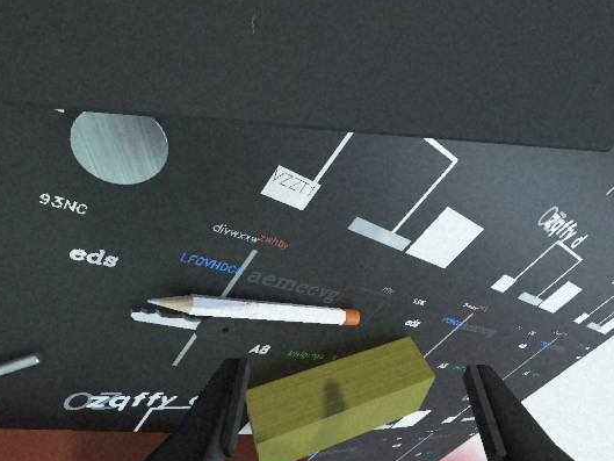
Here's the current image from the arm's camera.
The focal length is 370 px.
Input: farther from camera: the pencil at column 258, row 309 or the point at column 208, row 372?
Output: the point at column 208, row 372
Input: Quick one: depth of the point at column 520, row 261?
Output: 10 inches
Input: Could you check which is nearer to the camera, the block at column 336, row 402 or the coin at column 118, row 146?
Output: the coin
